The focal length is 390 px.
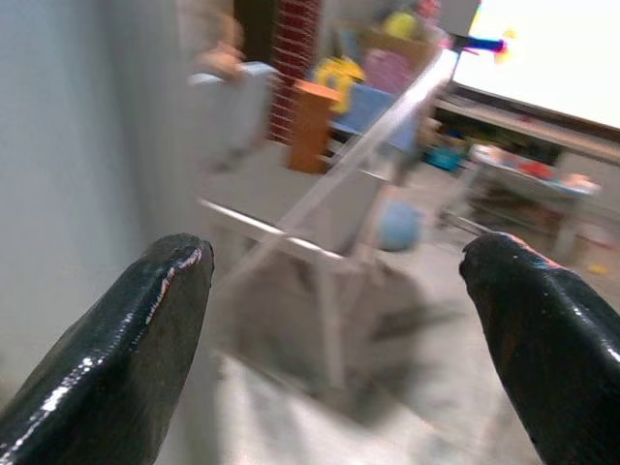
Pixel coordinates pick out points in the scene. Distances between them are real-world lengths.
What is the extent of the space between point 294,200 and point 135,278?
83.7 cm

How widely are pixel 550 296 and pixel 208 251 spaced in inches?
2.89

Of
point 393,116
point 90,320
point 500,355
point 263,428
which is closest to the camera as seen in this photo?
point 90,320

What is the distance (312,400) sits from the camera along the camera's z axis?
0.953m

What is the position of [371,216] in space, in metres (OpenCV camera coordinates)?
(0.145, -0.031, 0.918)

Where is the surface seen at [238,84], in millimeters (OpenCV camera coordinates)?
(-160, -327, 878)

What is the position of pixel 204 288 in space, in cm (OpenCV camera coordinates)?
(-2.5, 1.4, 9.2)

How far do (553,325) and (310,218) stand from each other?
0.706 m

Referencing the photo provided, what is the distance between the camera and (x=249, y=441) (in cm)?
86.5

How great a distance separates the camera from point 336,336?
2.937 feet

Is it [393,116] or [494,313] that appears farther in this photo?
[393,116]

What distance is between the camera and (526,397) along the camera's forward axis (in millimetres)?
77

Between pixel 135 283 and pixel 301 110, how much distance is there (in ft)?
2.982

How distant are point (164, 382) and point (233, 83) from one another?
2.886ft

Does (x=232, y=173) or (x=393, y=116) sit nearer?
(x=393, y=116)

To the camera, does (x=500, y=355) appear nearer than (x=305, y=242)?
Yes

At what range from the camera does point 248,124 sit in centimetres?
98.8

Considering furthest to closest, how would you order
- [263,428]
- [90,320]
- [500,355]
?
[263,428] > [500,355] > [90,320]

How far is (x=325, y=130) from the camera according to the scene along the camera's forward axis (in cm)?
94.8

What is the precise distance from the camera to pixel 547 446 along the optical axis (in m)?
0.072

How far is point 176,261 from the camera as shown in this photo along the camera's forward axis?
7.9 centimetres

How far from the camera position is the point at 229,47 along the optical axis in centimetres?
86.2

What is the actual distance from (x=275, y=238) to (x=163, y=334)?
74.0cm
